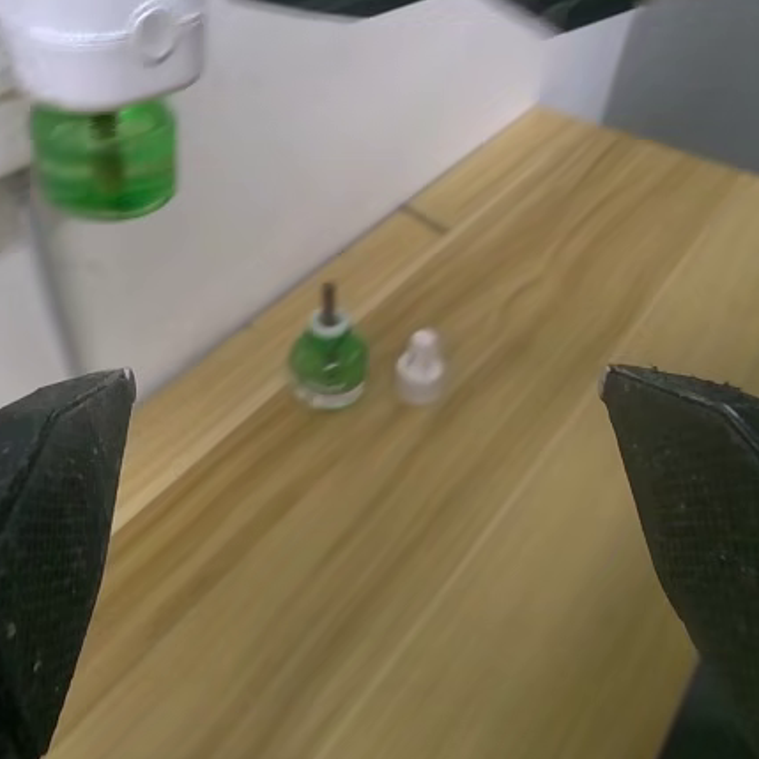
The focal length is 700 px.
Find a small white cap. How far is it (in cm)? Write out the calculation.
Location: (416, 367)
Edge pixels: (395, 366), (444, 366)
Size in pixels = 444 - 395 = 49 px
Physical size ≈ 2.7 cm
Depth = focal length · physical size / size in pixels = 700 · 2.7 / 49 = 38.6 cm
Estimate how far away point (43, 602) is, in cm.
6.9
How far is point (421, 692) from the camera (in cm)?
28.4
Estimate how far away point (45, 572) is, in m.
0.07
